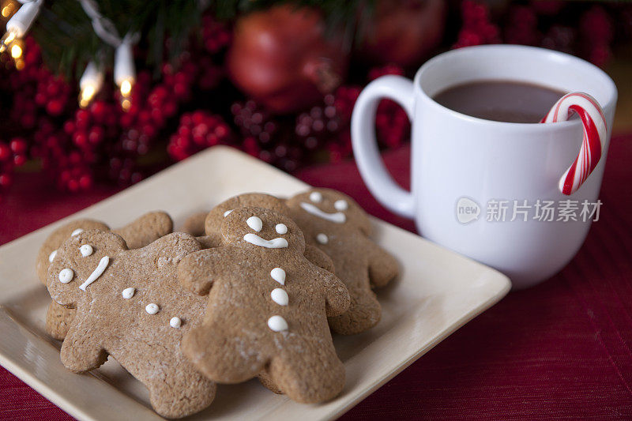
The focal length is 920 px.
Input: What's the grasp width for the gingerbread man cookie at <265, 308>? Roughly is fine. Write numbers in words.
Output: Three inches
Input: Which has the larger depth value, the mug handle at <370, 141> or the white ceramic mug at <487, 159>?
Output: The mug handle
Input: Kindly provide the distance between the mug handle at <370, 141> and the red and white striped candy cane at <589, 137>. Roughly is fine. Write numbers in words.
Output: Five inches
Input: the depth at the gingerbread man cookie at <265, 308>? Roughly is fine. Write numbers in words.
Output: Fifteen inches
